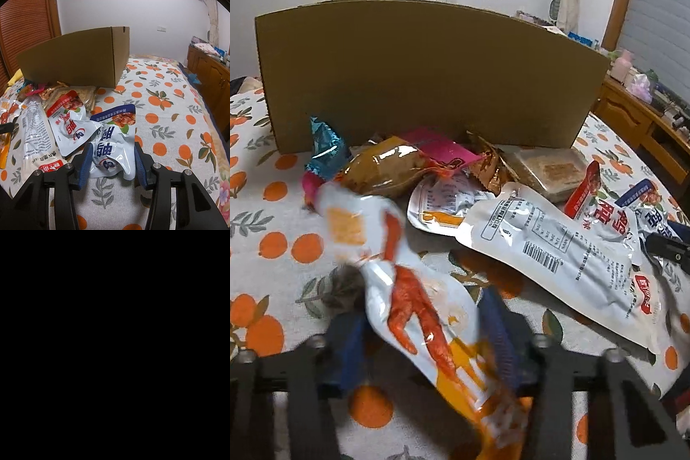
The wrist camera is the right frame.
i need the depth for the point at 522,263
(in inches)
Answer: 5.5 in
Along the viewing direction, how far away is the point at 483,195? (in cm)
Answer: 17.2 cm
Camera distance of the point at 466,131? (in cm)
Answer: 21.6 cm
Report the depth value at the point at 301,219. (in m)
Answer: 0.140 m
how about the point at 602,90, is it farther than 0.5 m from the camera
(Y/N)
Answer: Y
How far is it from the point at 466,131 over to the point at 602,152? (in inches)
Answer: 8.2 in
